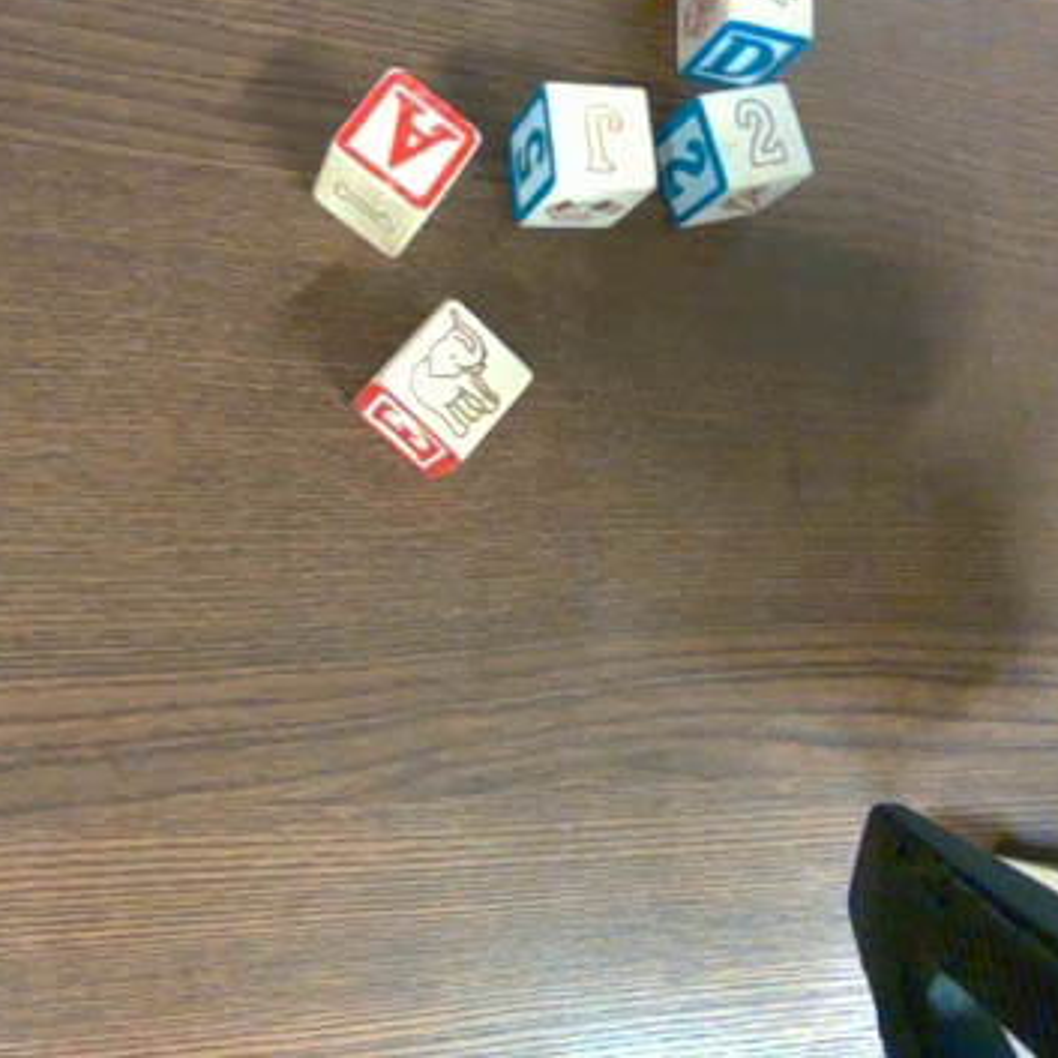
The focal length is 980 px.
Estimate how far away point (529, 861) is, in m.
0.265
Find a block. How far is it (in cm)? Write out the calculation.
Position in the image: (406, 142)
Endpoints: (348, 222), (440, 100)
Size in pixels = √((440 − 348)² + (222 − 100)²) = 153 px
Real size ≈ 4.0 cm
Distance from the camera = focal length × real size ÷ size in pixels = 980 × 4.0 ÷ 153 = 25.6 cm
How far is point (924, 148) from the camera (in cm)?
33.9
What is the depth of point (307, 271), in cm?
27.1
